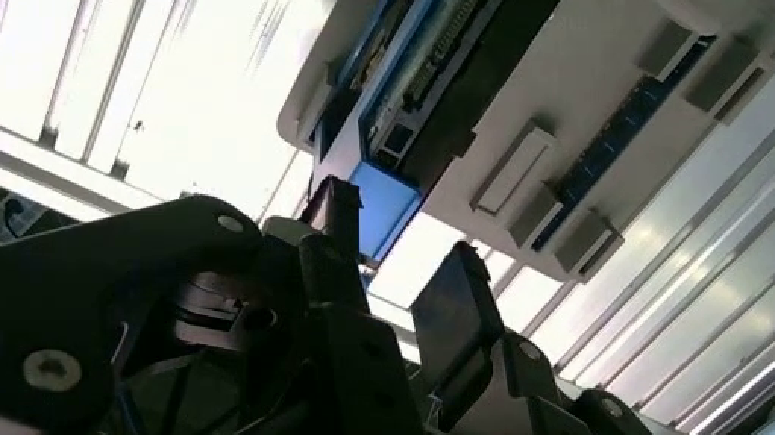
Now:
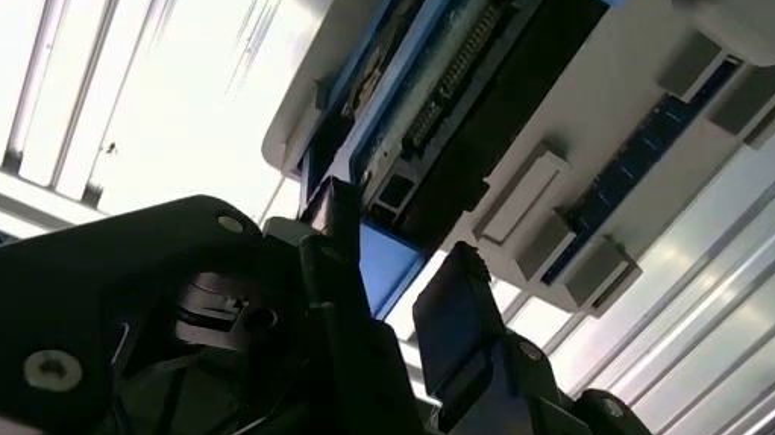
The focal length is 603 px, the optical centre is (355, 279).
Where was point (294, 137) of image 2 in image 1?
[307, 113]
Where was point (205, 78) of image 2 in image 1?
[225, 60]
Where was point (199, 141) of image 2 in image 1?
[219, 119]
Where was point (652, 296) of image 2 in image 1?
[637, 265]
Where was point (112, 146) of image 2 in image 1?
[140, 123]
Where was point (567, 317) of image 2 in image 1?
[558, 286]
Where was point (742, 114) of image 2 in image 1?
[713, 93]
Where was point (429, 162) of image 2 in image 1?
[427, 113]
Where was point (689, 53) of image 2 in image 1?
[664, 38]
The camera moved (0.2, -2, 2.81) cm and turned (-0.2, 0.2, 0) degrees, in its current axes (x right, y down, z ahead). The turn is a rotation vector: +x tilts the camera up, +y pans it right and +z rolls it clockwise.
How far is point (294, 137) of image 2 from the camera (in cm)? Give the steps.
Same point in image 1: (307, 113)
Lens distortion: small
Without the rotation = (307, 113) rotated by (0.2, -0.2, 0) degrees = (305, 111)
Disparity in y = 111 - 137 = -26 px
Pixels from centre = 111 - 279 = -168 px
Depth = (focal length * move down - pixels from centre * move ahead) / disparity = (603 * (-2) - (-168) * 2.81) / (-26) = (-1206 - (-472.08)) / (-26) = -733.92 / (-26) = 28.2 cm
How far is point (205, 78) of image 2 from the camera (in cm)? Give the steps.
Same point in image 1: (225, 60)
Lens distortion: small
Without the rotation = (225, 60) rotated by (0.2, -0.2, 0) degrees = (223, 57)
Disparity in y = 57 - 78 = -21 px
Pixels from centre = 57 - 279 = -222 px
Depth = (focal length * move down - pixels from centre * move ahead) / disparity = (603 * (-2) - (-222) * 2.81) / (-21) = (-1206 - (-623.82)) / (-21) = -582.18 / (-21) = 27.7 cm
